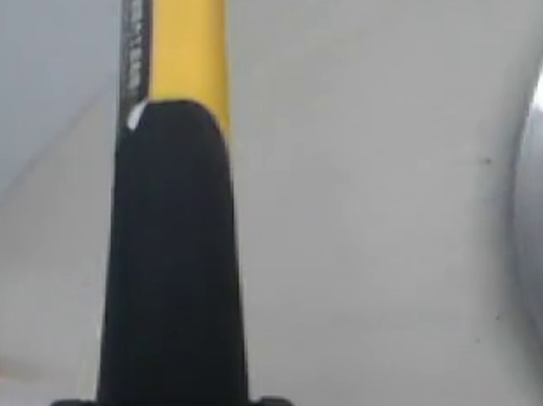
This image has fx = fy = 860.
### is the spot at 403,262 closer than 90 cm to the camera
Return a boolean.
true

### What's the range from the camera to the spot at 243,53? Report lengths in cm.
62.1 cm

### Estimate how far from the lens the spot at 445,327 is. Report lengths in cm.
34.5 cm

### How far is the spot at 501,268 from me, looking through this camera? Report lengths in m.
0.330 m

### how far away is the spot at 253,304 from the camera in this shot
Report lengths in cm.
48.7 cm

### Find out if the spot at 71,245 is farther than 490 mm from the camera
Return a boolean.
true

